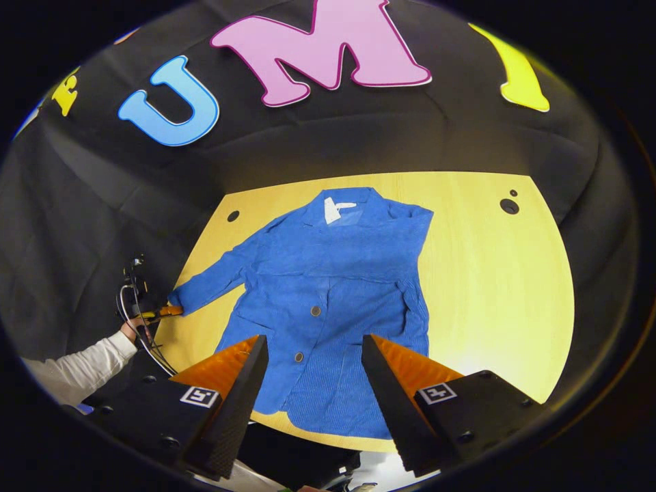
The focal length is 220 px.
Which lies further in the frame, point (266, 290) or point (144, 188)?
point (144, 188)

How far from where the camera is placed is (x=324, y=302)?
1.410 feet

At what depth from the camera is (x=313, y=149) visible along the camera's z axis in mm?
542

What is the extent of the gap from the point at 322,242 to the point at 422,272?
246 millimetres

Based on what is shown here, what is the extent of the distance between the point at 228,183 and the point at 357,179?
0.489 meters

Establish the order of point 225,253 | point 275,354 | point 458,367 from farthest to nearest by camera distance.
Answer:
point 225,253, point 275,354, point 458,367

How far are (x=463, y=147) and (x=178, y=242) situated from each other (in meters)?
1.254

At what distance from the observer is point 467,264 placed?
1.253 feet

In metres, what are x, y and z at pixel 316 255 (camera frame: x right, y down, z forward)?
(-0.026, 0.026, 0.512)

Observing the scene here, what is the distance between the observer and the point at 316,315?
0.420 m

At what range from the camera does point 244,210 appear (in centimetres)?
73.8

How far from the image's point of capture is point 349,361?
13.51 inches

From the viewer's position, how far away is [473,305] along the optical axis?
1.086 feet

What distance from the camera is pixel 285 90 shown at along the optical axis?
345 mm

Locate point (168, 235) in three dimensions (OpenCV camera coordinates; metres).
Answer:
(-0.797, -0.067, 0.888)

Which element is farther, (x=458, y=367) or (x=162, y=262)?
(x=162, y=262)

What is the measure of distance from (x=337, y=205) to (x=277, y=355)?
446mm
